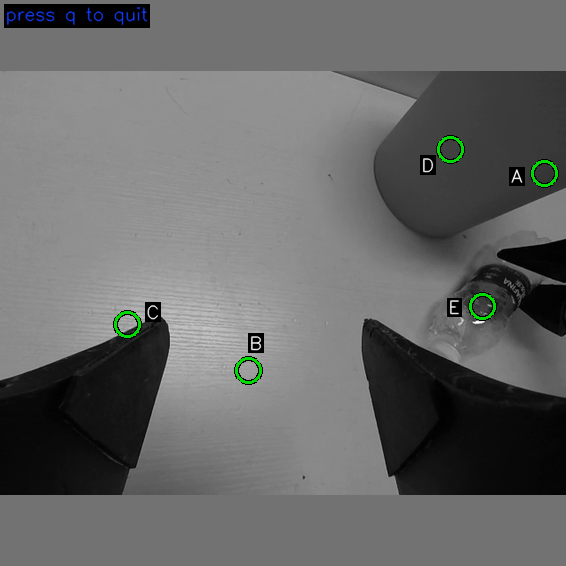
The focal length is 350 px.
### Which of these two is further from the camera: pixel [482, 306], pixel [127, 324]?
Pixel [482, 306] is the farther one.

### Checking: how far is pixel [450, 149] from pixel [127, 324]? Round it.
approx 0.33 m

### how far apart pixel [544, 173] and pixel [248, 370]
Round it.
Somewhere around 0.31 m.

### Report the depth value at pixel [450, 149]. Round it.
Close to 0.33 m.

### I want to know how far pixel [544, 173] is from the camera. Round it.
Around 0.30 m.

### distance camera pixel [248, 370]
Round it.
Looks like 0.31 m.

